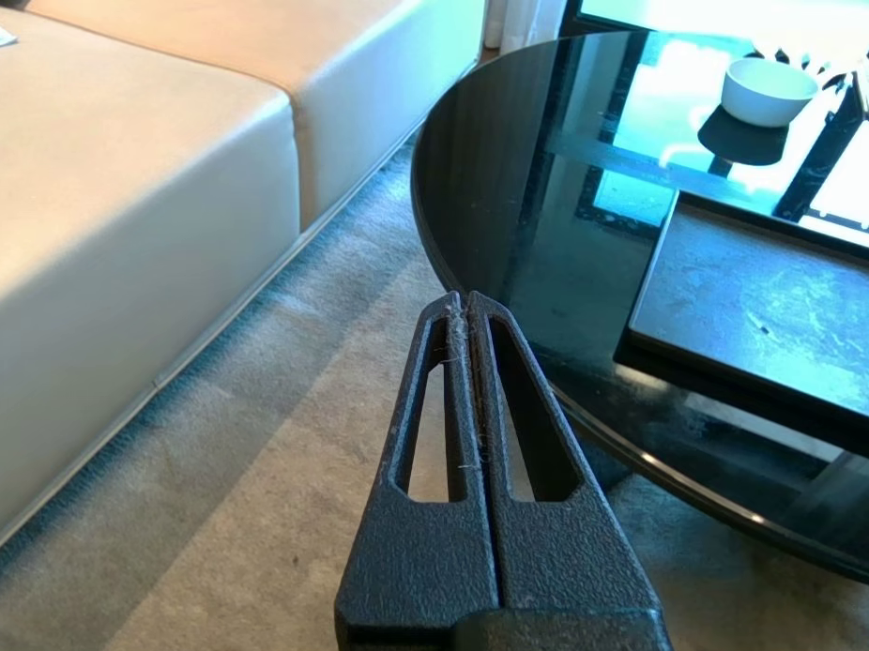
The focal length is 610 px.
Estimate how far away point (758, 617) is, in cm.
80.2
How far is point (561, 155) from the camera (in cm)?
72.2
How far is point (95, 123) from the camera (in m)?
0.737
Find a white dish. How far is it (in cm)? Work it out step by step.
Position in the image: (771, 87)
Endpoints: (724, 81), (806, 104)
Apparent size = √((806 − 724)² + (104 − 81)²) = 85 px
Physical size ≈ 10.4 cm
Distance from the camera = focal length × physical size / apparent size = 610 × 10.4 / 85 = 74.6 cm
